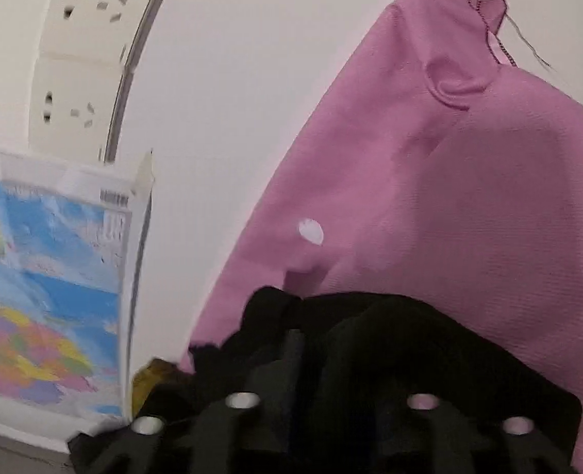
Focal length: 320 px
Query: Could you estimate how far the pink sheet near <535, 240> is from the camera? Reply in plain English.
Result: Roughly 0.097 m from the viewpoint.
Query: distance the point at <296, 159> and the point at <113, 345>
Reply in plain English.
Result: Close to 0.410 m.
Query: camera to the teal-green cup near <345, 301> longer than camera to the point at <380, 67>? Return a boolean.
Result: I can't tell, because I don't see any teal-green cup.
